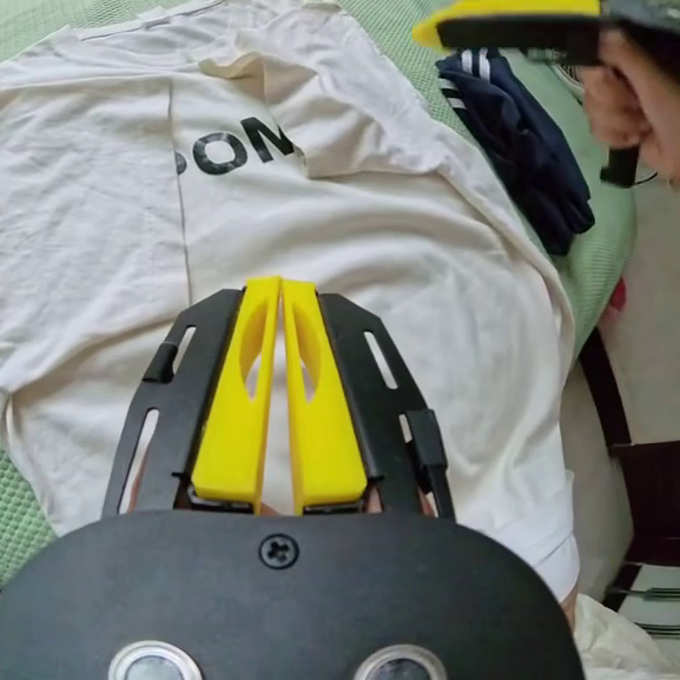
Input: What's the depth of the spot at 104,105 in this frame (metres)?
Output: It's 0.196 metres away.
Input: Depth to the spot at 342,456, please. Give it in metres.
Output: I'd estimate 0.073 metres.
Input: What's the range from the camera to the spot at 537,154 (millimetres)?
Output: The camera is 335 millimetres from the spot at 537,154.
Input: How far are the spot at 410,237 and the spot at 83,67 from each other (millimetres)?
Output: It comes to 370 millimetres.
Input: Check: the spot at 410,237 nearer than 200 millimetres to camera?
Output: No
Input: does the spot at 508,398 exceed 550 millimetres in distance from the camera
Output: No
